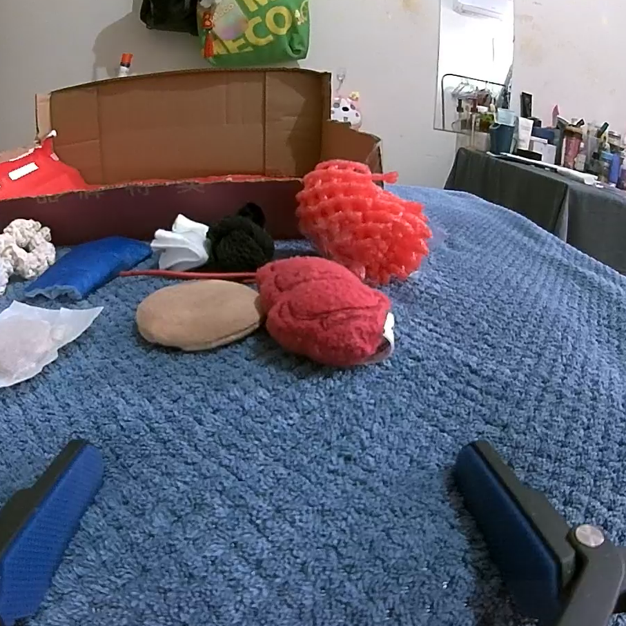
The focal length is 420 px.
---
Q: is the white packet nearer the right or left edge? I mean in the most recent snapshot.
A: Left.
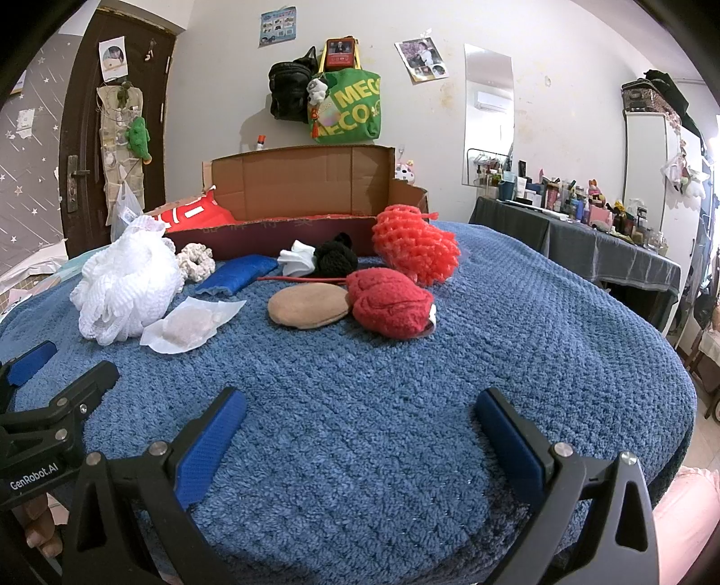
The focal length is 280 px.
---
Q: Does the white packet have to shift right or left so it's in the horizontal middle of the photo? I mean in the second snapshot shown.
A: Right.
